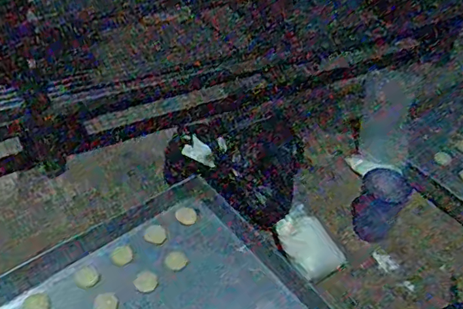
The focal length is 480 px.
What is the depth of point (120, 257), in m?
0.728
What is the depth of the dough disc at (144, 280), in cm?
71.9
